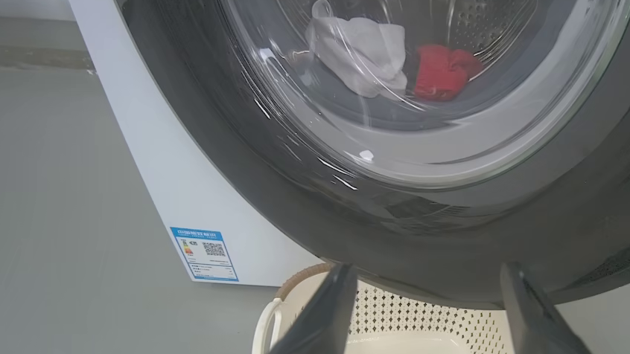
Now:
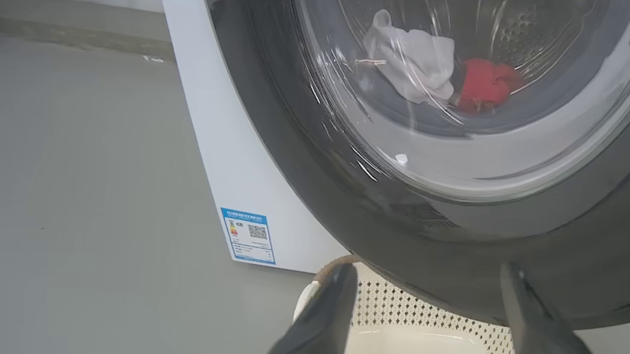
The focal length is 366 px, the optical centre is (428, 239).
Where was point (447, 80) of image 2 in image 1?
[400, 70]
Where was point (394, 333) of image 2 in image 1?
[372, 342]
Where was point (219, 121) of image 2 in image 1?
[152, 132]
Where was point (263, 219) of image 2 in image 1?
[217, 235]
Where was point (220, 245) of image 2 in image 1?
[176, 267]
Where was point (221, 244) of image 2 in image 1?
[176, 265]
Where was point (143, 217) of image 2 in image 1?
[93, 243]
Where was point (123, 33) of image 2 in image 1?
[62, 48]
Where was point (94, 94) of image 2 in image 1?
[35, 115]
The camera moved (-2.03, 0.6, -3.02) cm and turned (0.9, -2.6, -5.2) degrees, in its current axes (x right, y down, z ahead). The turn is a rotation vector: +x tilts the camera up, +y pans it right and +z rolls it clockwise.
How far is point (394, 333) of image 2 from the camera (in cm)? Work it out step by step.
Same point in image 1: (372, 342)
Lens distortion: small
Without the rotation = (372, 342) rotated by (-0.9, 2.6, 5.2) degrees = (379, 343)
Disparity in x = 379 - 394 = -15 px
Pixels from centre = 379 - 428 = -49 px
Depth = (focal length · move right - pixels from centre · move ahead) / disparity = (366 · (-2.03) - (-49) · (-3.02)) / (-15) = (-742.98 - 147.98) / (-15) = -890.96 / (-15) = 59.4 cm
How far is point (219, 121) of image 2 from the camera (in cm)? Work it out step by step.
Same point in image 1: (152, 132)
Lens distortion: too large to triangulate
Depth by eye ≈ 44.1 cm
